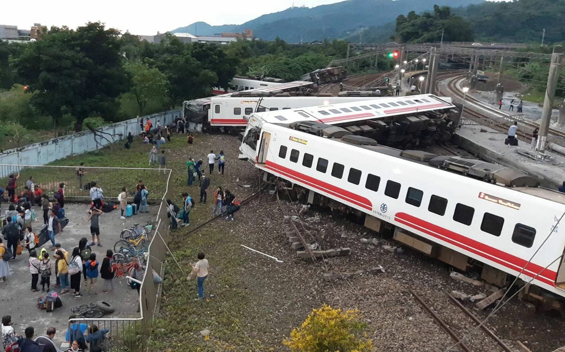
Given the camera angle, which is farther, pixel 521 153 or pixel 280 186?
pixel 521 153

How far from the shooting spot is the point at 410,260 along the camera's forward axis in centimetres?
1394

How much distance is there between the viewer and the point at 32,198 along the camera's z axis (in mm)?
17172

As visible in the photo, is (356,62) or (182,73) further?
(356,62)

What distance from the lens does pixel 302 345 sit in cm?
646

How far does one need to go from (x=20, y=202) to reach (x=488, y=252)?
1367 centimetres

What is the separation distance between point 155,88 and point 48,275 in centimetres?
2475

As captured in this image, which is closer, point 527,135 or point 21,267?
point 21,267

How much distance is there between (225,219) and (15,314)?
769 cm

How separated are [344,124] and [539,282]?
45.3 feet

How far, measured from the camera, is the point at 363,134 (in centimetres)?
2350

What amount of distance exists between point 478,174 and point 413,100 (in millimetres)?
15728

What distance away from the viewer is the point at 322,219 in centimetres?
1708

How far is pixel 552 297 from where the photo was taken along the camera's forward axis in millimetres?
10672

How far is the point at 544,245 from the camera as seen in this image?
1048cm

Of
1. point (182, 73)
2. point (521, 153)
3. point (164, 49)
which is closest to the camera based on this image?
point (521, 153)

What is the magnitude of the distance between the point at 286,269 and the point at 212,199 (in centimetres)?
698

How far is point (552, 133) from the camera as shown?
2961 cm

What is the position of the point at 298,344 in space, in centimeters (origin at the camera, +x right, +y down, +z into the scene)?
(22, 223, 650)

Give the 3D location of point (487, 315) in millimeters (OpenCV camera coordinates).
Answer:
(4652, 3164, 11180)

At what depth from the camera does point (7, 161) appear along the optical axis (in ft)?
65.3

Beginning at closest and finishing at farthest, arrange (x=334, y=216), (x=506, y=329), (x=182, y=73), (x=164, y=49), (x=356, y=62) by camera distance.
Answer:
(x=506, y=329)
(x=334, y=216)
(x=182, y=73)
(x=164, y=49)
(x=356, y=62)

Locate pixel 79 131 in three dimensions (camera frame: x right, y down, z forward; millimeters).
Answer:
(-11597, -2542, 28172)
